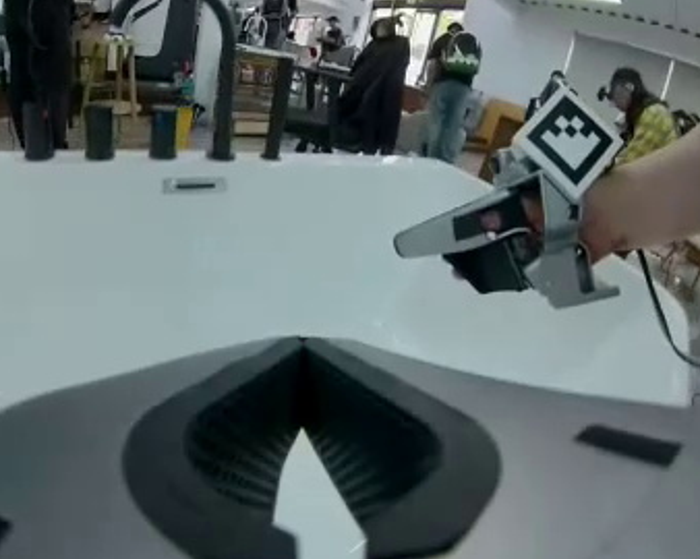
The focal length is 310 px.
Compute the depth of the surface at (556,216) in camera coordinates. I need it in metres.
0.215 m
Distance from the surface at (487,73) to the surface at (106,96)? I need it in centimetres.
555.5 cm
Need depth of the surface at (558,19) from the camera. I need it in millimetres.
3374 mm
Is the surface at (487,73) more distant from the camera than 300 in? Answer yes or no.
No
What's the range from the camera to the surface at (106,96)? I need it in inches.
69.0 in
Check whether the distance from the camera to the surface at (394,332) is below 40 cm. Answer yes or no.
No
